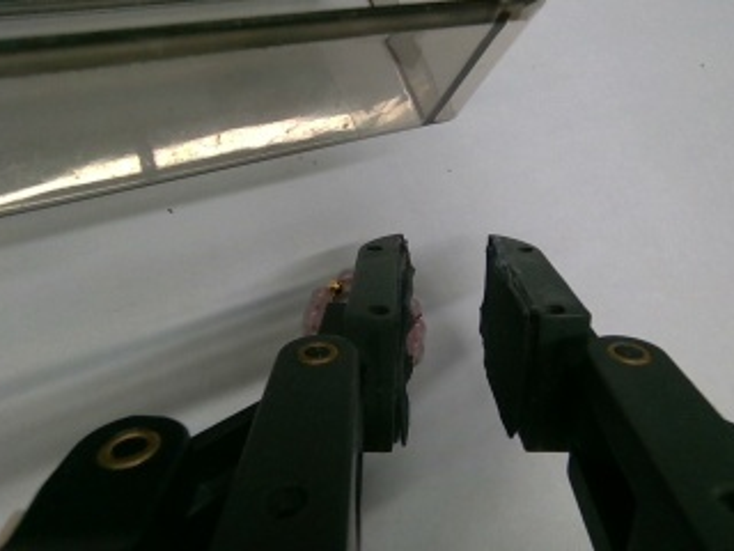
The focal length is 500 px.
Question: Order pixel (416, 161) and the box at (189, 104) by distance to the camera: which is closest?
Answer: box at (189, 104)

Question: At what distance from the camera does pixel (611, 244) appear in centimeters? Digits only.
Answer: 13

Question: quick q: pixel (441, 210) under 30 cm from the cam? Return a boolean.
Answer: true

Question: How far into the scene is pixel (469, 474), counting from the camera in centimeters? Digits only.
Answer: 10

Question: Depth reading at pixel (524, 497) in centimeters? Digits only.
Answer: 10

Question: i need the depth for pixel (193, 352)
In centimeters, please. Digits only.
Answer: 10

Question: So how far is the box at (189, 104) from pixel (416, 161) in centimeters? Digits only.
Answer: 7

